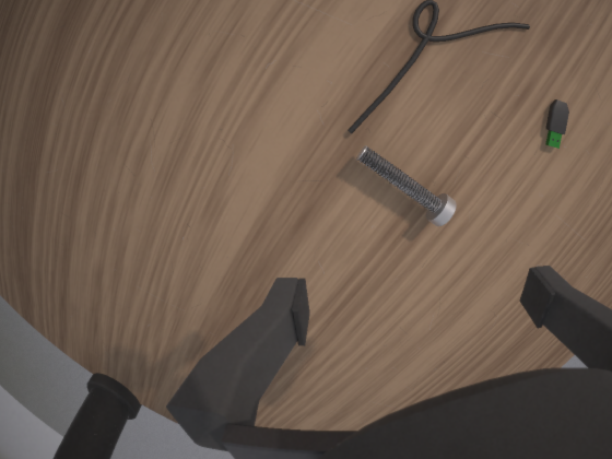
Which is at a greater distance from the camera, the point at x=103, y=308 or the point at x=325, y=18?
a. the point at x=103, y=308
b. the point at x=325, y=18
a
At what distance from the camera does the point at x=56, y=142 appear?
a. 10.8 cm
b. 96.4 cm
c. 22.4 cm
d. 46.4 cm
c
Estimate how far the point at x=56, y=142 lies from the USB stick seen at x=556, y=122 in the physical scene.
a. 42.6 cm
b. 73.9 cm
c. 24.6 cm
a
